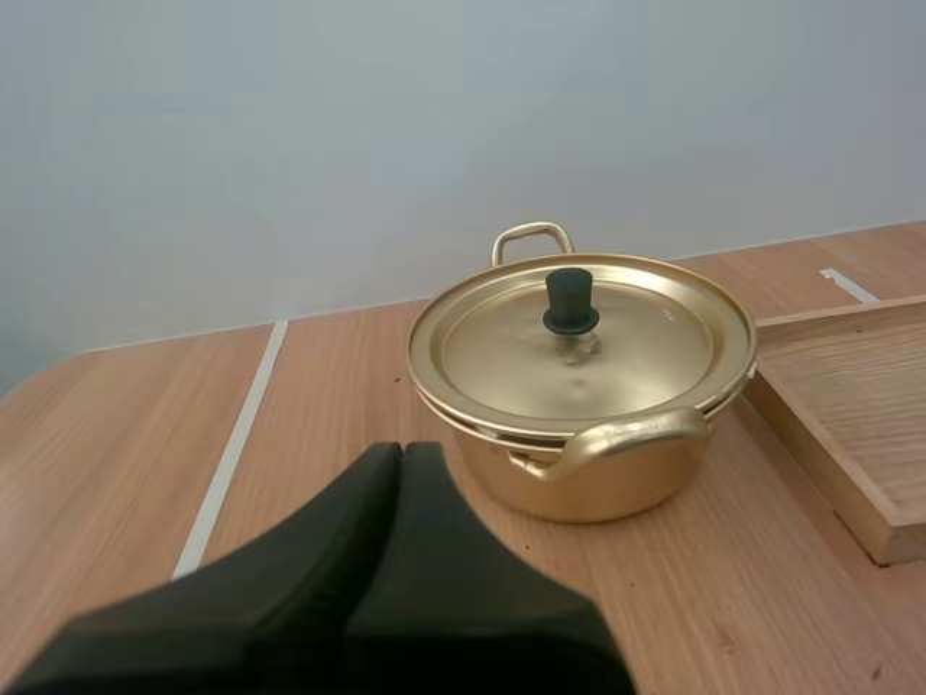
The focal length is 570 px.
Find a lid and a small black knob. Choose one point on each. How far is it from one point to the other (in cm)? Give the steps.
Lid: pixel (547, 346), depth: about 27.2 cm
Small black knob: pixel (570, 314), depth: about 27.5 cm
Offset in the image plane: about 1.9 cm
Depth offset = 27.5 - 27.2 = 0.3 cm
Straight-line distance = sqrt(offset in the image plane^2 + depth offset^2) = sqrt(1.9^2 + 0.3^2) = 1.9 cm
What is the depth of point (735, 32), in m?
0.400
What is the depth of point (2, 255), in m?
0.449
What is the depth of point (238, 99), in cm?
40.0
